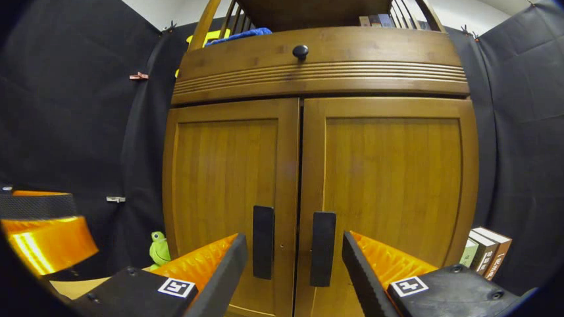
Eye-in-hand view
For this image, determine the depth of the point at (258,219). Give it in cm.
Its depth is about 28.4 centimetres.
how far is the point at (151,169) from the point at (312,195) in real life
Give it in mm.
I'd say 890 millimetres.
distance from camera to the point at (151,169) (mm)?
878 millimetres, roughly.
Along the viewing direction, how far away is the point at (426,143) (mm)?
Maybe 249 millimetres.
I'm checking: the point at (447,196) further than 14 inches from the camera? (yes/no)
no
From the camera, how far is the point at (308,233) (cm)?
Roughly 29.9 centimetres.
